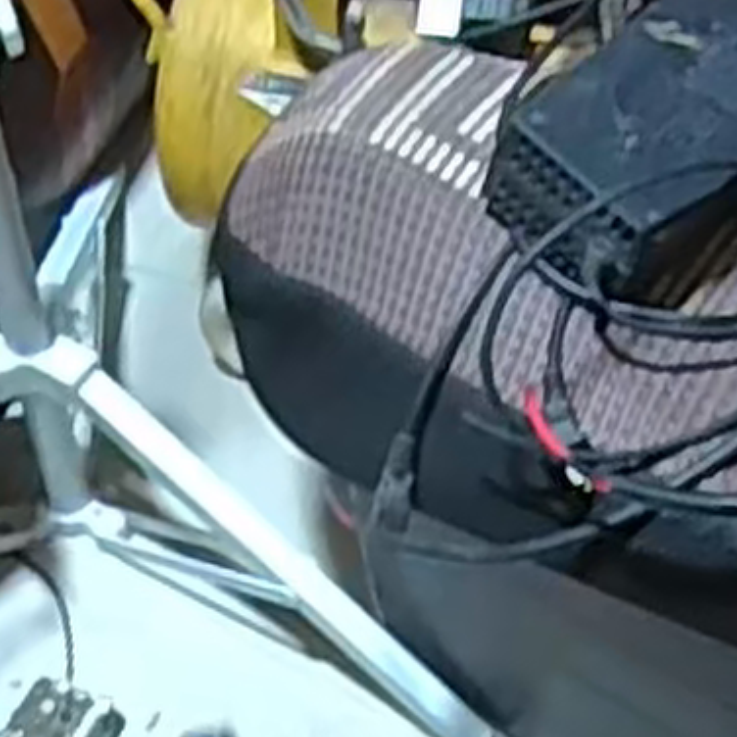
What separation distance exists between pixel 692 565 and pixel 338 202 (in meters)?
0.249

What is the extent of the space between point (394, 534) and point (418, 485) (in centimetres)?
2.6

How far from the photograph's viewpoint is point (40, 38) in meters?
1.040

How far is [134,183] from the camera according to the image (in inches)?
49.59

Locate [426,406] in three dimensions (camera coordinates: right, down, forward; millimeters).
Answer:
(27, 18, 731)

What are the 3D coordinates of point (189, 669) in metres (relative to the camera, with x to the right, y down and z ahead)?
(-0.117, 0.196, 1.002)

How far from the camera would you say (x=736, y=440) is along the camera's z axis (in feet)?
2.202

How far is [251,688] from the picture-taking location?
39.15 inches

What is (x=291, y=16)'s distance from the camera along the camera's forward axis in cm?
94.0

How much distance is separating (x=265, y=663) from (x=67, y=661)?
5.13 inches

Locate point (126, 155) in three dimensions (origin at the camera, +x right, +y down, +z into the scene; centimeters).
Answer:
(-19.2, -16.8, 123.8)

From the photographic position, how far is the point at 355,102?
793 mm

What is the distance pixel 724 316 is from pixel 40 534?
0.526 meters

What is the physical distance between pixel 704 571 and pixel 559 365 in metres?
0.112

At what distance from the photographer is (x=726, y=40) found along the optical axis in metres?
0.728

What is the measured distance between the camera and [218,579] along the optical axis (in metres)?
1.050

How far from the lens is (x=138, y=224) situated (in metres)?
1.235

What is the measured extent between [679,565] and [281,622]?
409 millimetres
